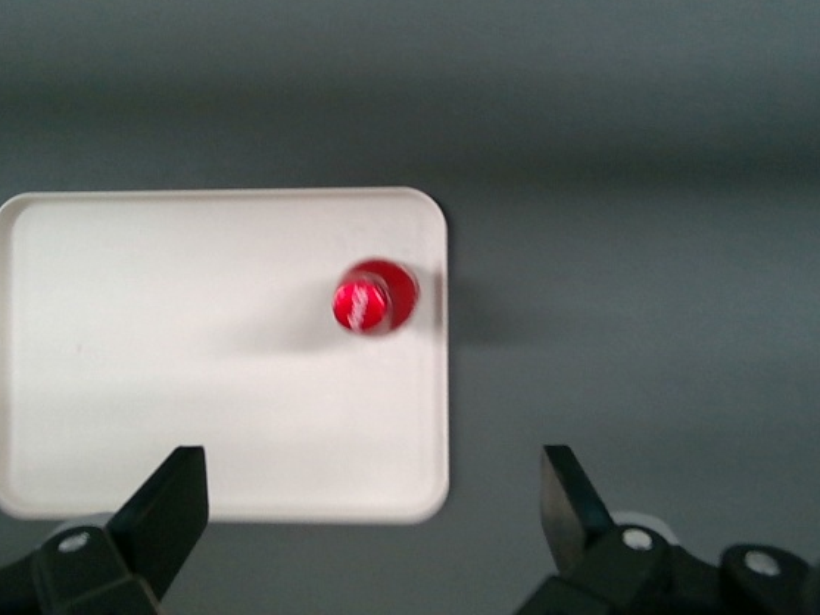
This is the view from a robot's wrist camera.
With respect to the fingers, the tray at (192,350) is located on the left.
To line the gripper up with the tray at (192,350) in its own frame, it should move 16.5 centimetres left and 5.9 centimetres down.
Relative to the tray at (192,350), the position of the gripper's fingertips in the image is lower.
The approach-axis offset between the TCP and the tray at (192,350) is 30.4 centimetres.
